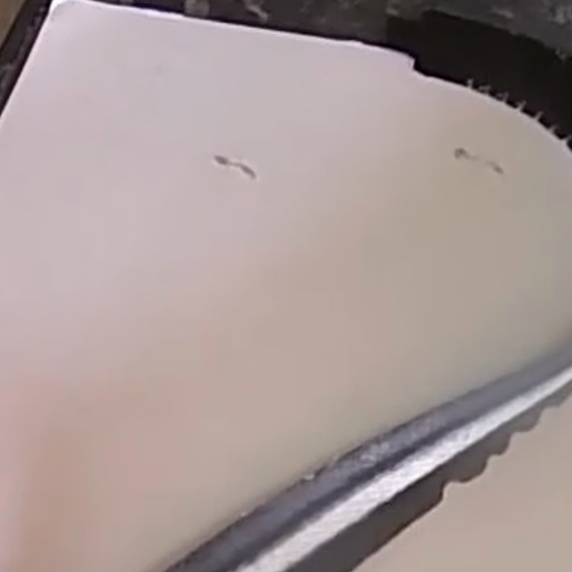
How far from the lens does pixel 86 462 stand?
0.198 m

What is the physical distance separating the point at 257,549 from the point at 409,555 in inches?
1.13

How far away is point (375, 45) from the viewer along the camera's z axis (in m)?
0.250

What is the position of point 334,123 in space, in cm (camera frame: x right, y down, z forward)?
(1.1, -3.8, 23.9)

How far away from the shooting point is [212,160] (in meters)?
0.233

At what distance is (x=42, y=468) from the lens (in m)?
0.197

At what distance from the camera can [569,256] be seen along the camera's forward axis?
220 millimetres

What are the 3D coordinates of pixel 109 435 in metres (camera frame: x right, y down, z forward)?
(-0.034, 0.028, 0.201)

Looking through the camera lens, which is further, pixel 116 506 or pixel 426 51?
pixel 426 51

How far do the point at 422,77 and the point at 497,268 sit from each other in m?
0.055

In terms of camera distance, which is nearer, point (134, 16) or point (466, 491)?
point (466, 491)

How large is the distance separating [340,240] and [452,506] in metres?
0.063

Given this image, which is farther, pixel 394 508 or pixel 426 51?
pixel 426 51

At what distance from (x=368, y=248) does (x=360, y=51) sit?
0.056 meters

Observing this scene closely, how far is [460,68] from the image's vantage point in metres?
0.244

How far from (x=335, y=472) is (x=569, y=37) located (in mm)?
137

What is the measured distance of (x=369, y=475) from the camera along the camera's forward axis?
183 millimetres

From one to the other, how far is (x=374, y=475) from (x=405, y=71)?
107 millimetres

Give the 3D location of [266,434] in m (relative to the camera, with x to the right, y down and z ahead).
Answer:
(-0.004, 0.028, 0.203)

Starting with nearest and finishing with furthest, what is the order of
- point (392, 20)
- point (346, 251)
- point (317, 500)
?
point (317, 500), point (346, 251), point (392, 20)

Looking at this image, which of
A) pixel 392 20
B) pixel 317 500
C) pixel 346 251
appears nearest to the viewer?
pixel 317 500

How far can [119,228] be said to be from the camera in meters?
0.225

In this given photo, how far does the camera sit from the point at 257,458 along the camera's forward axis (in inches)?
7.89
